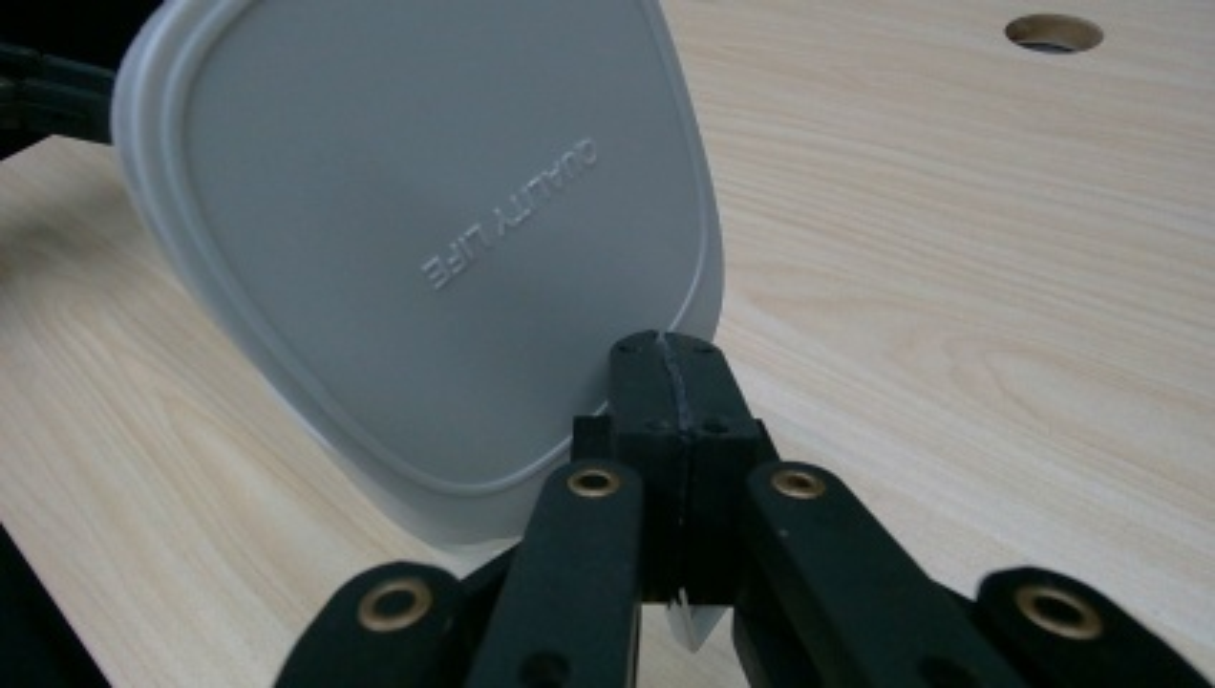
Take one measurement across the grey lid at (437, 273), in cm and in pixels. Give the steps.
Real size ≈ 10.3 cm
Endpoints: (179, 273), (723, 273)
Apparent size = 723 − 179 = 544 px
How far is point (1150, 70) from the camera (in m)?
0.328
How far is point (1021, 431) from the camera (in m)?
0.210
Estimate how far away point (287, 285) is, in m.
0.093
